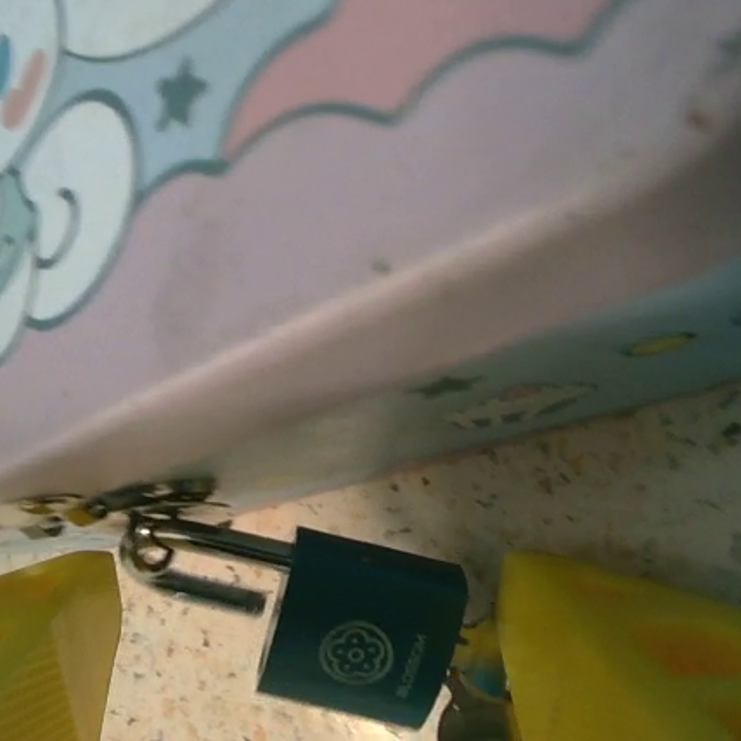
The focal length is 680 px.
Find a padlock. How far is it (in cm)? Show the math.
Location: (369, 615)
Edge pixels: (265, 693), (305, 528)
Span in the image = √((305 - 265)² + (693 - 528)²) = 170 px
Real span ≈ 2.2 cm
Distance = focal length · real span / span in the image = 680 · 2.2 / 170 = 8.8 cm
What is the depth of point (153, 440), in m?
0.058
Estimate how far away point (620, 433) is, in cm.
9.6
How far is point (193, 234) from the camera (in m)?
0.048
